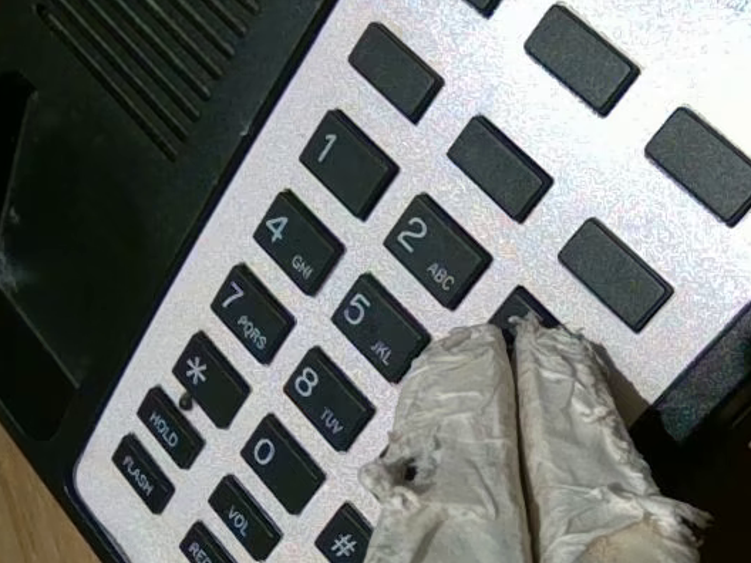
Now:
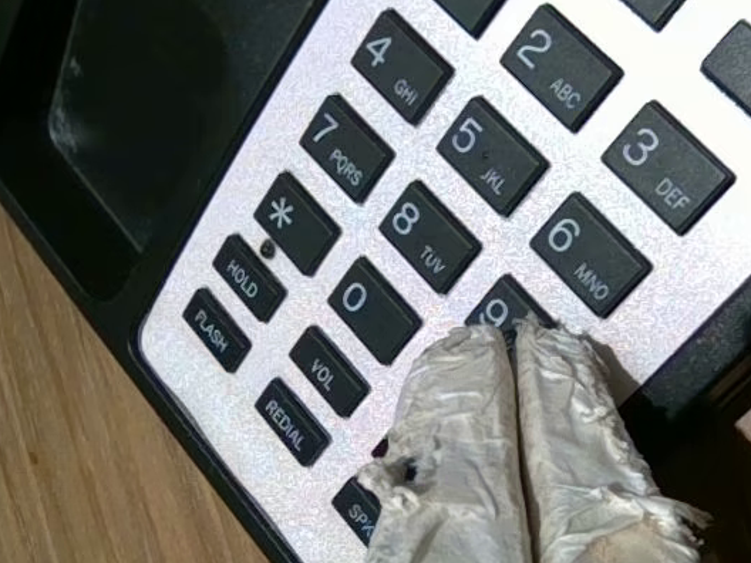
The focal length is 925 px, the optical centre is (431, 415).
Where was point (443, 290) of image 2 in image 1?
[342, 449]
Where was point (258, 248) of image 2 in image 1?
[177, 399]
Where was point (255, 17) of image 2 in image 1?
[167, 190]
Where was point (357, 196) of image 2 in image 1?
[263, 359]
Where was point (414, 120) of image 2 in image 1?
[310, 291]
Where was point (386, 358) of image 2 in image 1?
[294, 510]
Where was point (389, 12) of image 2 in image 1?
[284, 192]
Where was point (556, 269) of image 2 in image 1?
hidden
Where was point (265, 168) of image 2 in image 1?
[181, 326]
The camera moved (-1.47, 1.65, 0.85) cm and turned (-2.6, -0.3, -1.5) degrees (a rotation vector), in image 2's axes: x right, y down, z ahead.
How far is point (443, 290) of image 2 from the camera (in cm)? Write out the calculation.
In image 1: (342, 449)
Lens distortion: small
Without the rotation = (342, 449) rotated by (2.6, 0.3, 1.5) degrees = (347, 405)
Shift in y = 405 − 290 = 115 px
Pixels from centre = 405 − 415 = -10 px
Depth = (focal length × move down − pixels from centre × move ahead) / shift = (925 × 1.65 − (-10) × 0.85) / 115 = (1526.25 − (-8.5)) / 115 = 1534.75 / 115 = 13.3 cm
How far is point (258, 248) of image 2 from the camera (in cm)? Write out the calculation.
In image 1: (177, 399)
Lens distortion: small
Without the rotation = (177, 399) rotated by (2.6, 0.3, 1.5) degrees = (183, 350)
Shift in y = 350 − 248 = 102 px
Pixels from centre = 350 − 415 = -65 px
Depth = (focal length × move down − pixels from centre × move ahead) / shift = (925 × 1.65 − (-65) × 0.85) / 102 = (1526.25 − (-55.25)) / 102 = 1581.5 / 102 = 15.5 cm
